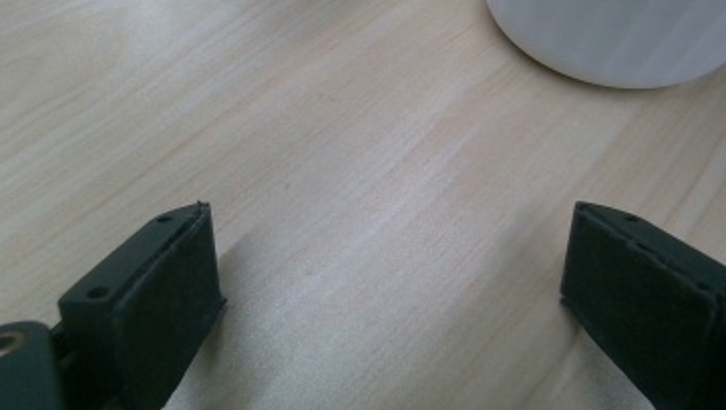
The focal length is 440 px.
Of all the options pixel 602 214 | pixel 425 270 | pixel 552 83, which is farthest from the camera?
pixel 552 83

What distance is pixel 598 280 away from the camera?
8.2cm

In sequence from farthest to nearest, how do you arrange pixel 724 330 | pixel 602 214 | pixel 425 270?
pixel 425 270 → pixel 602 214 → pixel 724 330

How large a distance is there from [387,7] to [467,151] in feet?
0.209

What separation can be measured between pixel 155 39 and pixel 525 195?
0.126 meters

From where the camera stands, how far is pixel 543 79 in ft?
0.454

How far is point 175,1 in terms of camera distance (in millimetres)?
150

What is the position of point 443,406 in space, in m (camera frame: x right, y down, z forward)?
(0.017, 0.044, 0.095)

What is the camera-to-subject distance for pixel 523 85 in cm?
13.7

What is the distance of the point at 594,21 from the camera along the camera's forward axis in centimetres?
11.9

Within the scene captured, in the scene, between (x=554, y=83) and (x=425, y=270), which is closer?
(x=425, y=270)

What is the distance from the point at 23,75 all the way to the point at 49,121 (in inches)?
0.90

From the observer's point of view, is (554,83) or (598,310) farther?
(554,83)

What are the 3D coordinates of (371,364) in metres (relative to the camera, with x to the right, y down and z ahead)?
(0.002, 0.036, 0.098)

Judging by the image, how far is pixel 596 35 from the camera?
0.122m

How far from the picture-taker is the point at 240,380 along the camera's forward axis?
0.095m

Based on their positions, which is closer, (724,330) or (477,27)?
(724,330)

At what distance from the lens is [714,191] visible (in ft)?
0.398

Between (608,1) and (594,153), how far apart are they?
1.59 inches

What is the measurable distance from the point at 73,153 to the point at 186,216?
0.067 metres

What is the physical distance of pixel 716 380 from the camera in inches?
2.41

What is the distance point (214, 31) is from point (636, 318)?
0.141 meters

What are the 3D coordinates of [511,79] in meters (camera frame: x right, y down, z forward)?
(0.047, -0.039, 0.138)
